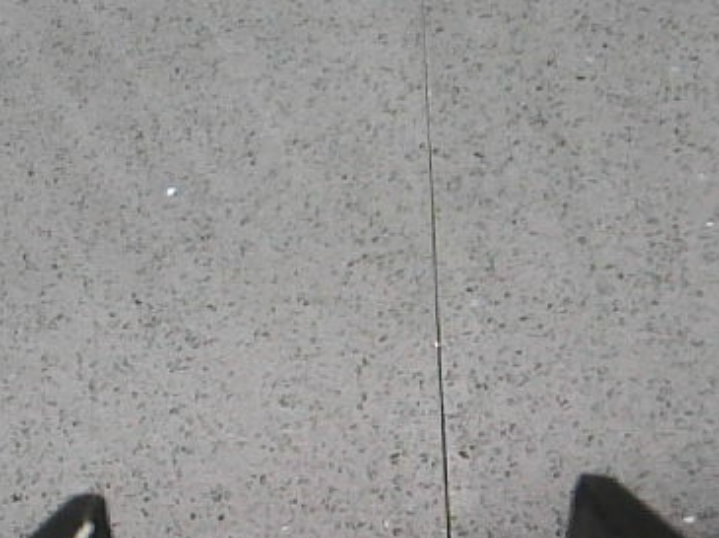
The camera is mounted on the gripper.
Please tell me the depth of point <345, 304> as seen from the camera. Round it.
around 0.36 m

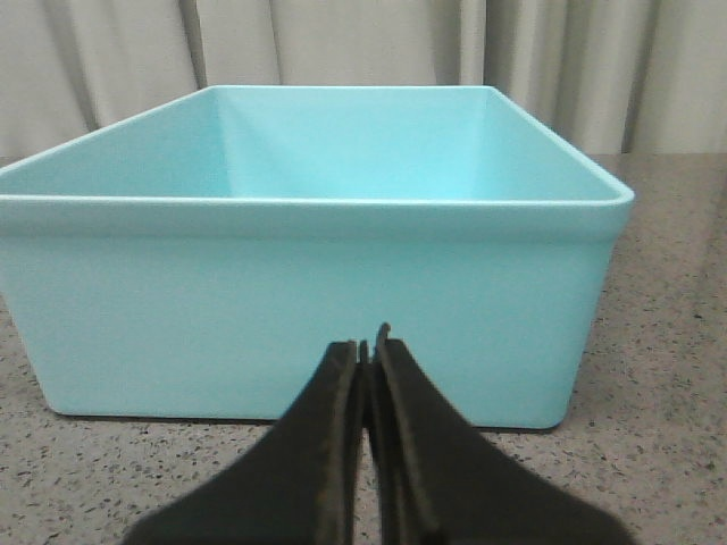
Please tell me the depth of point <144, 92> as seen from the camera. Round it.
around 0.64 m

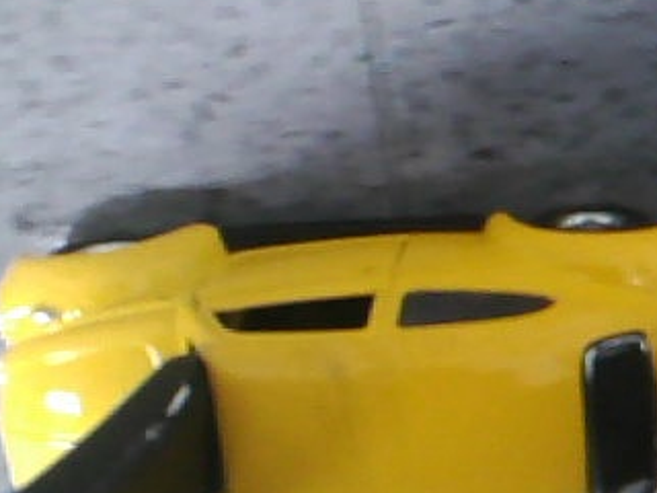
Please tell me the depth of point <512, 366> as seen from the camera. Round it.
around 0.11 m

